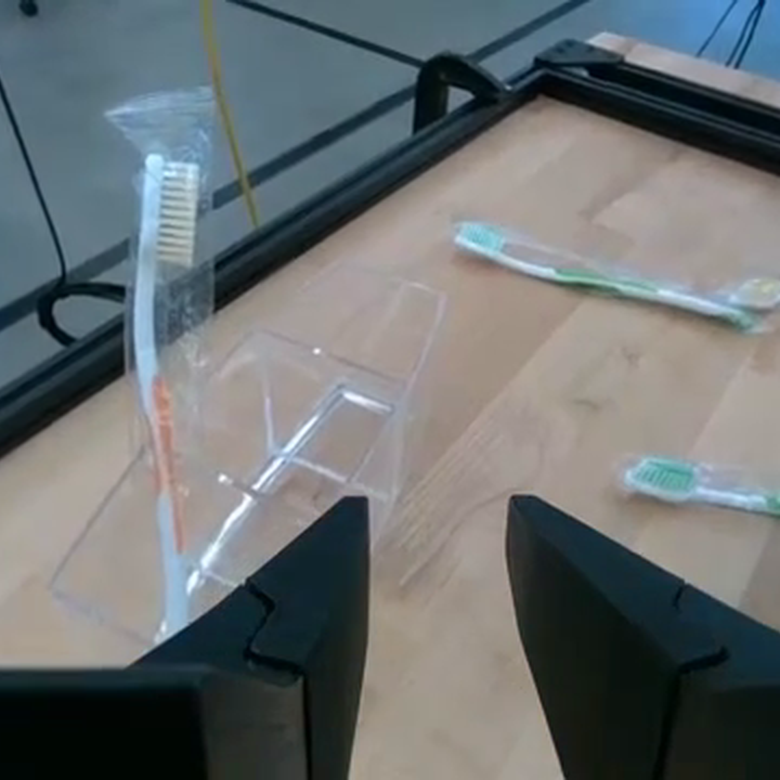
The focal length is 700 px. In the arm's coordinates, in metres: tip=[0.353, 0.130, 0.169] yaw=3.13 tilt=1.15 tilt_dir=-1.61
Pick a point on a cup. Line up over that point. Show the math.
Cup: pixel (289, 443)
Where the gripper would land: below the image
Gap right in the image ≈ -0.040 m
Gap up in the image ≈ 0.163 m
Image right, in the arm's axes = (cos(yaw), sin(yaw)) = (cos(3.13), sin(3.13)) = (-1.000, 0.012)
Image up, in the arm's axes = (-sin(yaw), cos(yaw)) = (-0.012, -1.000)
Move = gap right × image right + gap up × image up = -0.040 × (-1.000, 0.012) + 0.163 × (-0.012, -1.000) = (0.038, -0.163) m
New position = tip + move = (0.353, 0.130) + (0.038, -0.163) = (0.391, -0.033) m
Length of the move = √(0.038² + (-0.163)²) = 0.167 m
Already lined up (within 0.02 m)? 0.167 ≥ 0.02, so no
